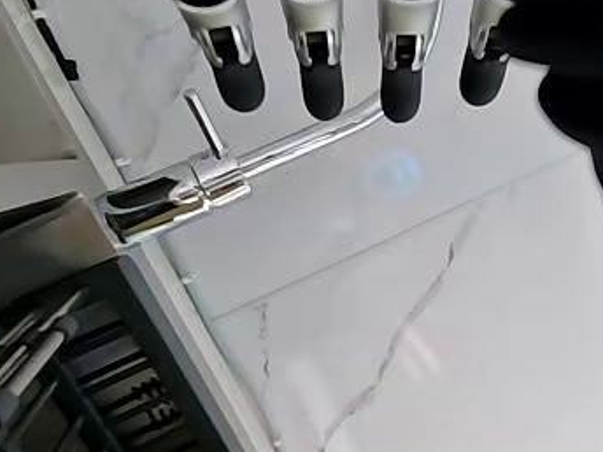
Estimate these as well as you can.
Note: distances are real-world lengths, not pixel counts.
(1) I want to know how far the spot at (488, 237) is from the spot at (44, 225).
Solution: 40.6 centimetres
(2) Is distance camera to the spot at (44, 225) smaller than 70 centimetres? (yes/no)
Solution: yes
(3) camera to the spot at (316, 176) distance pls
Solution: 55.4 centimetres
(4) i need the depth for the spot at (198, 162)
Solution: 40.7 centimetres
(5) Depth to the spot at (437, 279), please.
Solution: 57.1 centimetres
(6) What is the depth value of the spot at (421, 444)?
Solution: 58.2 centimetres
